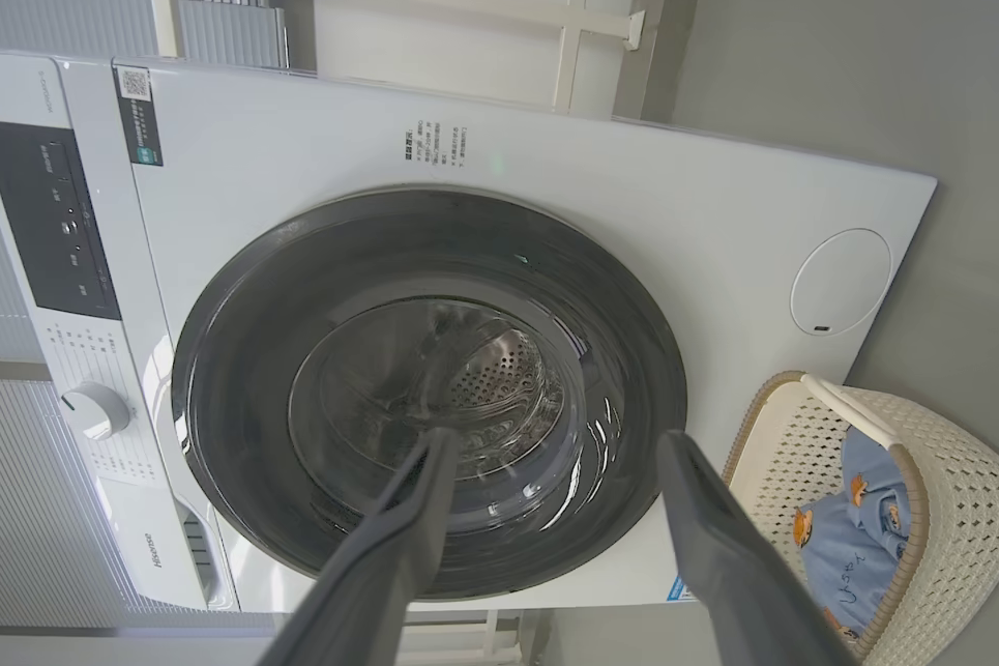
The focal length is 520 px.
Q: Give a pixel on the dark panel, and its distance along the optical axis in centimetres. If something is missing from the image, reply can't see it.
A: (51, 222), 38.5 centimetres
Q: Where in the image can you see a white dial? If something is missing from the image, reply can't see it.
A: (94, 411)
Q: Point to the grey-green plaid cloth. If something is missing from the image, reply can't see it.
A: can't see it
